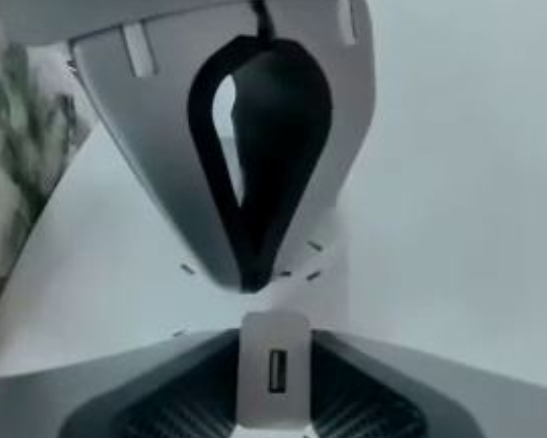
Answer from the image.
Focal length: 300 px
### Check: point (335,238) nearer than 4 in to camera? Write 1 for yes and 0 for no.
0

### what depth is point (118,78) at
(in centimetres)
Estimated at 8.5 cm.

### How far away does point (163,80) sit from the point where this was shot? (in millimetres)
Maybe 90 mm.

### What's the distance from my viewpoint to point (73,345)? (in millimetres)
Looks like 150 mm.

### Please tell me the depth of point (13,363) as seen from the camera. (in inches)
Roughly 5.8 in.

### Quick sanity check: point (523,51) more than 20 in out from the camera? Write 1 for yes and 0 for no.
0

